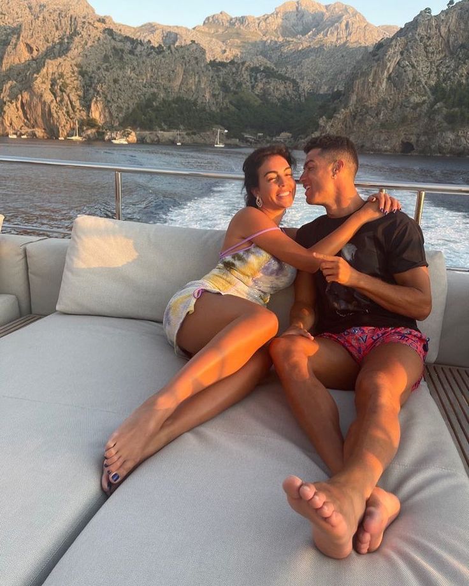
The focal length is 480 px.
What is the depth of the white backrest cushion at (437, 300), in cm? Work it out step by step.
Endpoints: (439, 251), (426, 361)
Real size ≈ 37.4 cm
Size in the image = sqrt((439 - 426)^2 + (361 - 251)^2) = 111 px
Depth = focal length * real size / size in the image = 480 * 37.4 / 111 = 161.7 cm
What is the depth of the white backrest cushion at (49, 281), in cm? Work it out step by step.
Endpoints: (48, 238), (33, 314)
Real size ≈ 34.0 cm
Size in the image = sqrt((48 - 33)^2 + (314 - 238)^2) = 77 px
Depth = focal length * real size / size in the image = 480 * 34.0 / 77 = 211.9 cm
